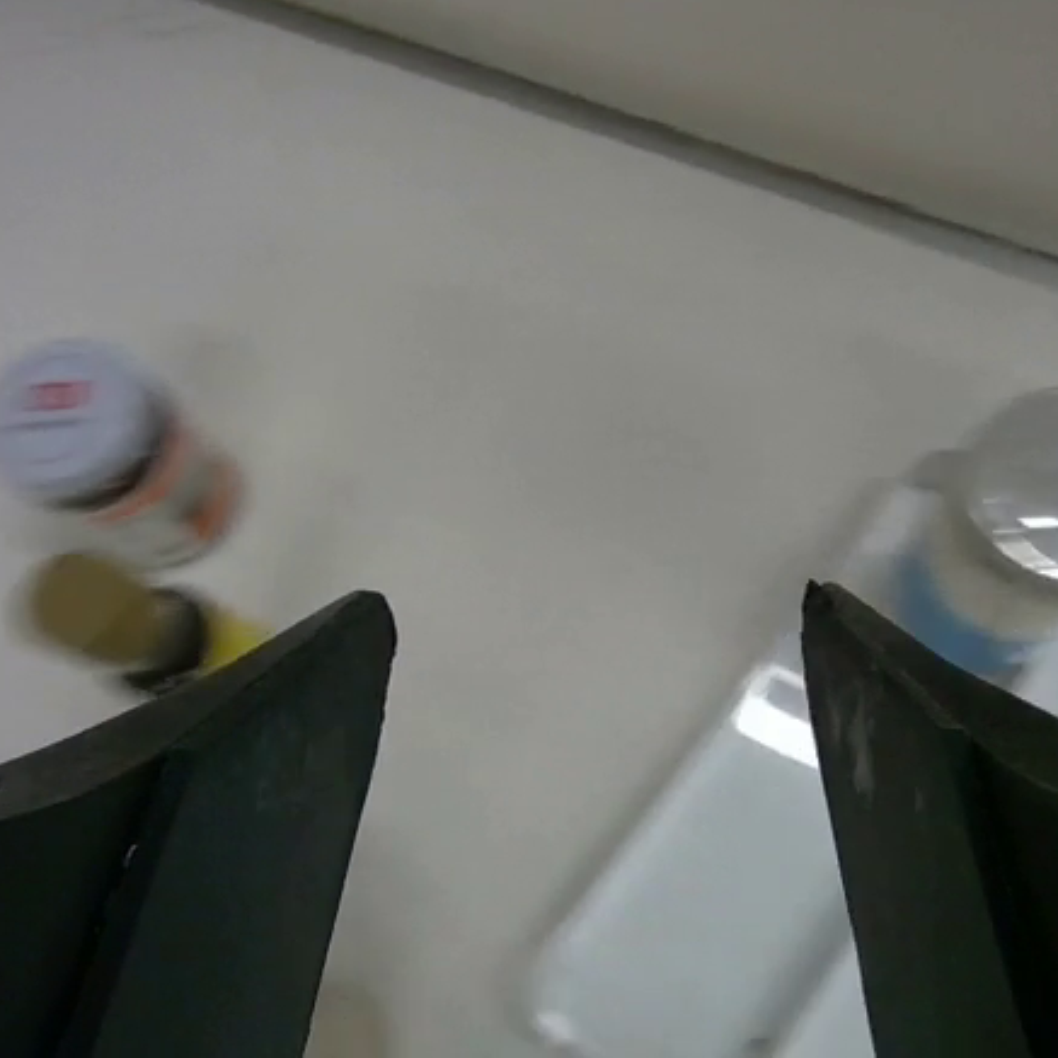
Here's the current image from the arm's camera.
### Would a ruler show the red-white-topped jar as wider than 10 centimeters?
No

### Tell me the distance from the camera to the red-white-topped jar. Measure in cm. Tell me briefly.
33.8 centimeters.

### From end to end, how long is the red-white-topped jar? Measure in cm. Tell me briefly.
Maybe 10.7 centimeters.

